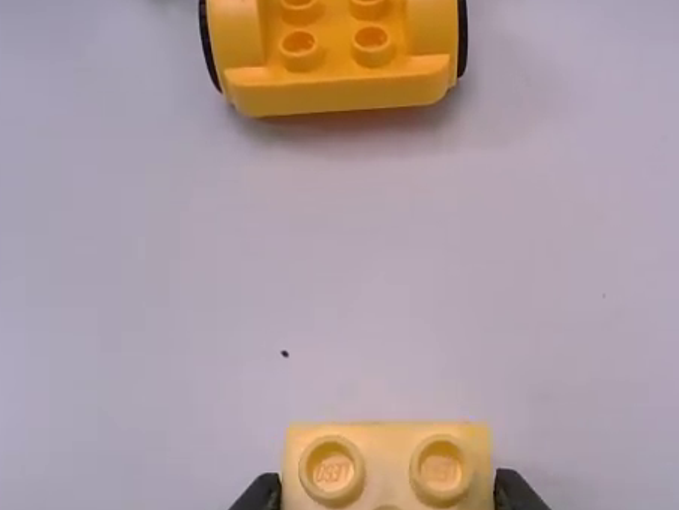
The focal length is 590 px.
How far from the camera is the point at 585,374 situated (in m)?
0.112

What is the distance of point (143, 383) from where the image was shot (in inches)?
4.78

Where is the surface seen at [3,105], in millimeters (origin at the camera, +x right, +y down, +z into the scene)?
(-91, -40, 169)

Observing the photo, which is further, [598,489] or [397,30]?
[397,30]

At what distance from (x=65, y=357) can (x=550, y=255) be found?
10.6 centimetres

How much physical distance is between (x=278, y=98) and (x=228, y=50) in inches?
0.58

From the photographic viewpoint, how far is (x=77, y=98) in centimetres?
16.7

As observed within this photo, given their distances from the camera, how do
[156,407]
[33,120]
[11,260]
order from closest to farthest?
[156,407] < [11,260] < [33,120]

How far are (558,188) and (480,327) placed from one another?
4.2 cm

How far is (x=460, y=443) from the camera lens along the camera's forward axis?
86 mm

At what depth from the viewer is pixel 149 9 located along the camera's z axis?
18.5 cm

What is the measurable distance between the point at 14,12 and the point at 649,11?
0.189m

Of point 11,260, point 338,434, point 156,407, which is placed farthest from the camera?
point 11,260

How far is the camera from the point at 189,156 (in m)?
0.153

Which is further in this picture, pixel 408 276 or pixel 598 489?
pixel 408 276

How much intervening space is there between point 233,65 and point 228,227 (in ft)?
0.120

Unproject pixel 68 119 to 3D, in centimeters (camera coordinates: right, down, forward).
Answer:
(-7.2, -3.6, 16.4)

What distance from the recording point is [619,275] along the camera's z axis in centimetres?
12.3

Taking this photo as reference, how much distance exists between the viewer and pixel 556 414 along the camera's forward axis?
0.357 ft

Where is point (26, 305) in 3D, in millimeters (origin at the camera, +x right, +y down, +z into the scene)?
(-69, 11, 134)

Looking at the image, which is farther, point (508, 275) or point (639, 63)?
point (639, 63)

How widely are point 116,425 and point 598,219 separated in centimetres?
11.2

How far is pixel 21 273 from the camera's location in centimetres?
13.9
